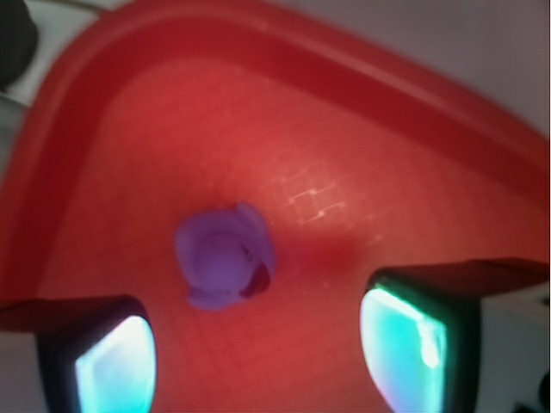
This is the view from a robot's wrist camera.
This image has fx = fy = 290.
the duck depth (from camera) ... 101 mm
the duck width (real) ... 34 mm
